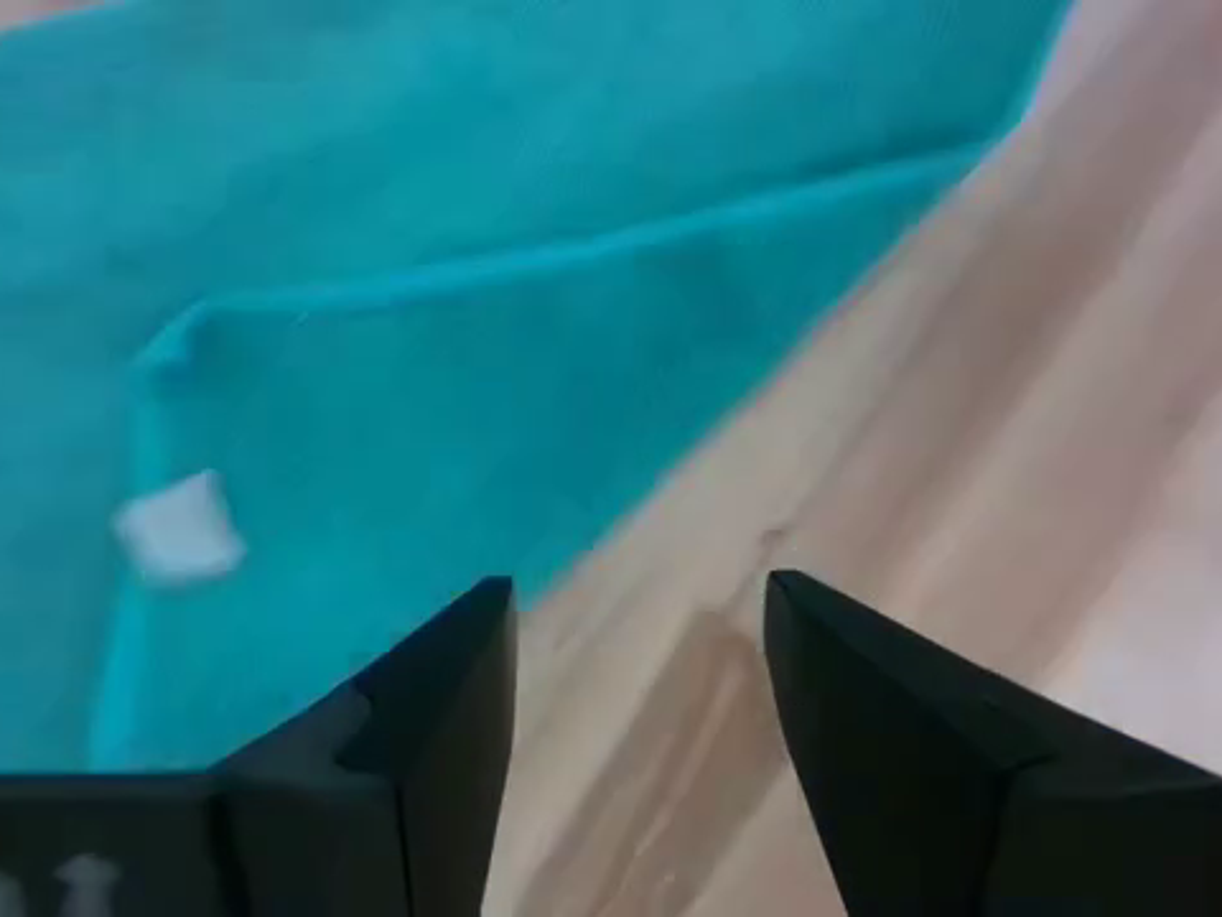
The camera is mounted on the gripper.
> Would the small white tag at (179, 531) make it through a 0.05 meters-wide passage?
Yep
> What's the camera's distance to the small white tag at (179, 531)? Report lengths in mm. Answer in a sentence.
From the viewpoint of this photo, the small white tag at (179, 531) is 189 millimeters away.
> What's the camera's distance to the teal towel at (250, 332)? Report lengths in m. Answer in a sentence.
Along the camera's viewing axis, the teal towel at (250, 332) is 0.196 meters out.
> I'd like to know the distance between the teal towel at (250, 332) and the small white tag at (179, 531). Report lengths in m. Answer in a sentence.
The estimated distance from the small white tag at (179, 531) to the teal towel at (250, 332) is 0.049 meters.
